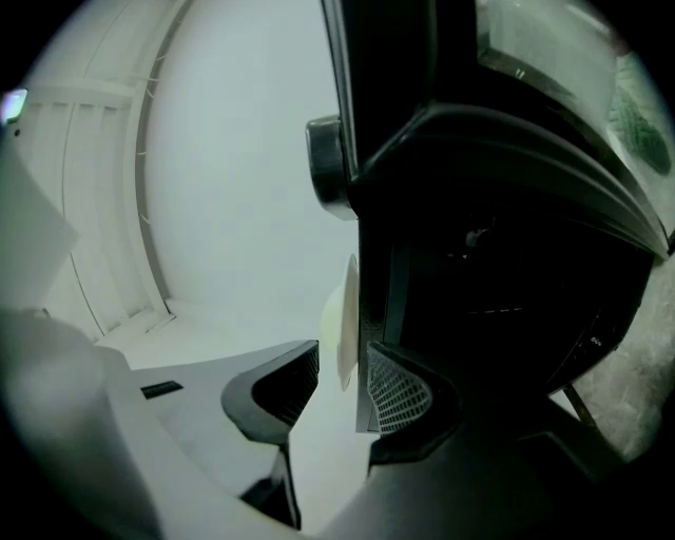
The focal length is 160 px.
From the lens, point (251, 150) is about 0.575 meters away.
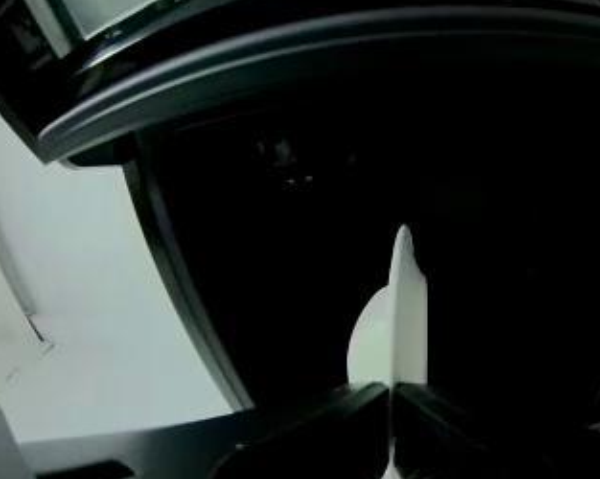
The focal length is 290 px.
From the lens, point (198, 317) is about 0.235 meters away.
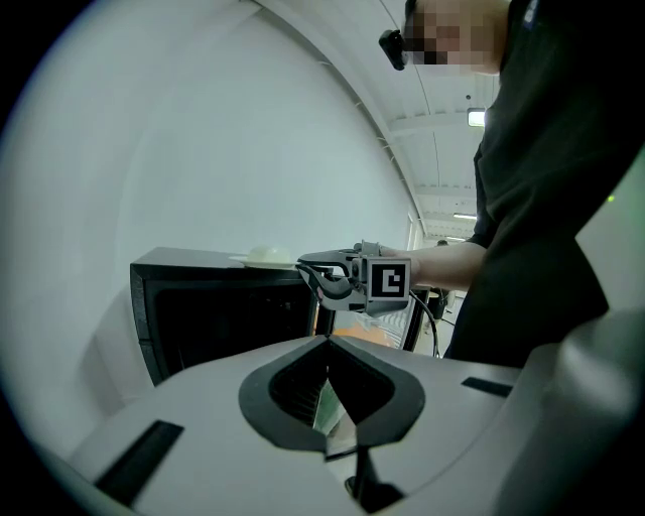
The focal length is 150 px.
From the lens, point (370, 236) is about 1.784 meters away.
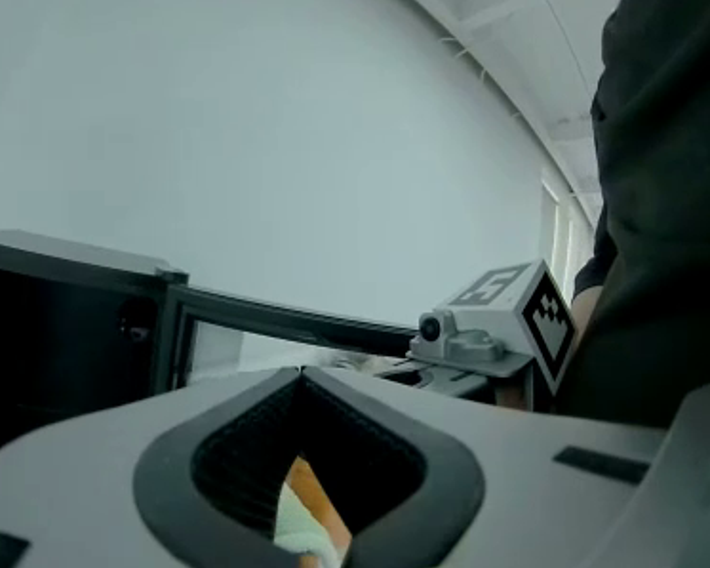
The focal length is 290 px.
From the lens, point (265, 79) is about 0.871 meters away.
